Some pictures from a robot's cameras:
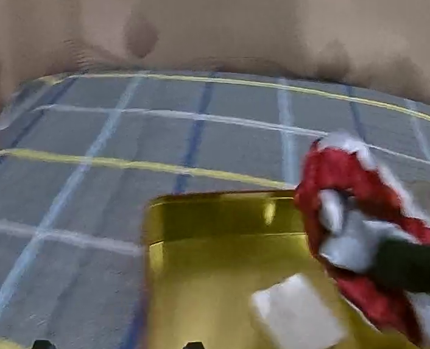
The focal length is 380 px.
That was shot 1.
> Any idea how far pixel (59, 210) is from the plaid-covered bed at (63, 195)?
2.1cm.
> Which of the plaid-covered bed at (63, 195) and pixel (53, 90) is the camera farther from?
Pixel (53, 90).
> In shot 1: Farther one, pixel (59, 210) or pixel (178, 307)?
Pixel (59, 210).
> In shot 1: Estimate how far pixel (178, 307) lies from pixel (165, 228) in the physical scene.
6.1cm.
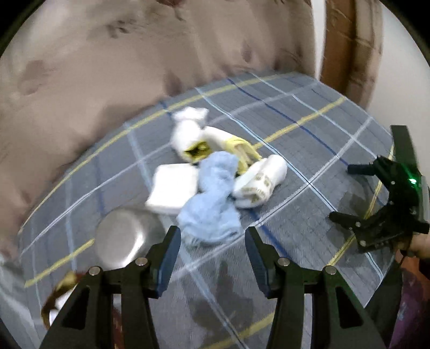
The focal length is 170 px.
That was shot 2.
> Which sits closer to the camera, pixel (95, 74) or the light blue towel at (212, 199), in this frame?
The light blue towel at (212, 199).
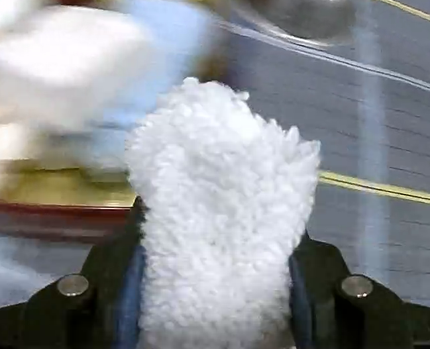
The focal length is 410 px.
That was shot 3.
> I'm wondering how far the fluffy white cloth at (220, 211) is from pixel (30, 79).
13.2cm.
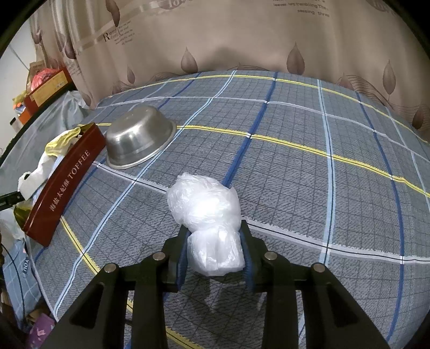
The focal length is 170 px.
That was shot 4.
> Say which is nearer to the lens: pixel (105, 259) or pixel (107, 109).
Pixel (105, 259).
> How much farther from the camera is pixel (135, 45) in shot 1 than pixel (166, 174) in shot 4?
36.8cm.
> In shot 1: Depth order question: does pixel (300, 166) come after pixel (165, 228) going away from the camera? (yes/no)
Yes.
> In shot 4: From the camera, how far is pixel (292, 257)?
10.4cm.
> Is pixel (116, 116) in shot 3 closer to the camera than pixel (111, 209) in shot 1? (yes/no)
Yes.
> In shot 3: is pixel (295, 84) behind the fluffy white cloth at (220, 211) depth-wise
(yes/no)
Yes.
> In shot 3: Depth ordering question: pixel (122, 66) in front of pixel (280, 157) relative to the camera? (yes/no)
No.
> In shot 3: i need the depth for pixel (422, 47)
33.3cm.
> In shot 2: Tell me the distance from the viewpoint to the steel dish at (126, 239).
17.1cm.
